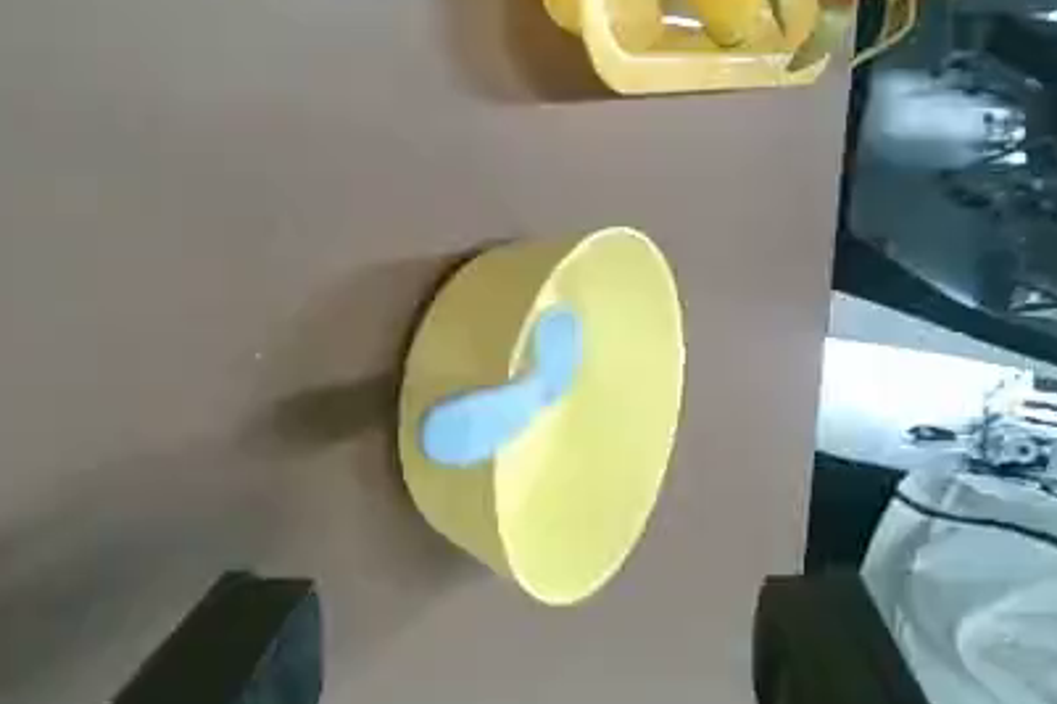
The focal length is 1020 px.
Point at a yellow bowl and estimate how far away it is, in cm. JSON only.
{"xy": [554, 515], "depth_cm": 34.3}
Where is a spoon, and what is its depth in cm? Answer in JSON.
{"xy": [465, 428], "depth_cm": 23.6}
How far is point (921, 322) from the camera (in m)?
1.154
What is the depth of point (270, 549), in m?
0.269
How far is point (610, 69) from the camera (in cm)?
33.4
